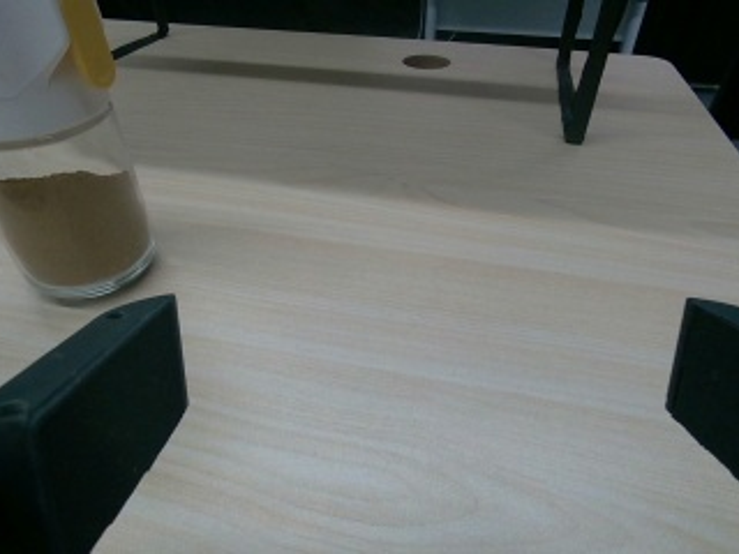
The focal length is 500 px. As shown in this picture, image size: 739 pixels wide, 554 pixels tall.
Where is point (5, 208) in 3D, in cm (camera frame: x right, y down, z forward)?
(-13.9, -2.6, 19.3)

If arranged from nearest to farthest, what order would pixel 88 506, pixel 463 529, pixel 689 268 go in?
pixel 88 506, pixel 463 529, pixel 689 268

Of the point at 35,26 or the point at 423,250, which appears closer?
the point at 35,26

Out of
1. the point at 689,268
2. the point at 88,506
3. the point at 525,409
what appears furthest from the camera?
the point at 689,268

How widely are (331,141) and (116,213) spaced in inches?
7.36

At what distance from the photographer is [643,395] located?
191 millimetres

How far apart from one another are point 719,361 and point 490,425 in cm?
10.9

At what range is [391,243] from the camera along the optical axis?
26.7 cm

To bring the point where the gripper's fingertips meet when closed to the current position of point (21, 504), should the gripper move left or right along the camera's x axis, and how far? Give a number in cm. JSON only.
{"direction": "left", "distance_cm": 5.1}

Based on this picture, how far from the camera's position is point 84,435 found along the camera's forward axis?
0.214 ft

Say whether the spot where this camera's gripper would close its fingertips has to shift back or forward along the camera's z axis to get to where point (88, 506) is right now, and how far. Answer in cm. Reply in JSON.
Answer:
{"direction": "back", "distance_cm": 4.6}

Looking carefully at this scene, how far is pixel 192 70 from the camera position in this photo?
1.611ft

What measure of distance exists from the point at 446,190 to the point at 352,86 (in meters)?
0.204

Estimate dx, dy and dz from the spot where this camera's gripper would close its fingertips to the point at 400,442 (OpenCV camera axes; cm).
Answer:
(0.0, 5.1, 6.2)

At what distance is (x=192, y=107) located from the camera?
417 mm

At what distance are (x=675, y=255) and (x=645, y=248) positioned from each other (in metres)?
0.015

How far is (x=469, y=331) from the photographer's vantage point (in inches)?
8.53

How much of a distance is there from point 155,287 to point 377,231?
0.380 ft

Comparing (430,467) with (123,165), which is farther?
(123,165)

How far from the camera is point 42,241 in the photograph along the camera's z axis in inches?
7.98

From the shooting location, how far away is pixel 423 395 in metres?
0.190

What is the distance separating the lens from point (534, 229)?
10.99 inches

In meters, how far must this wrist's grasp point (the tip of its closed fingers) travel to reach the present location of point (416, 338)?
0.103

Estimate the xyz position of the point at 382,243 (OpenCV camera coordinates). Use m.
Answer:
(0.007, -0.018, 0.267)

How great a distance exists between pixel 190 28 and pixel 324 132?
1.172 feet

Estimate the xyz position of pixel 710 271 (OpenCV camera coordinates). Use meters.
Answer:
(0.174, -0.003, 0.252)
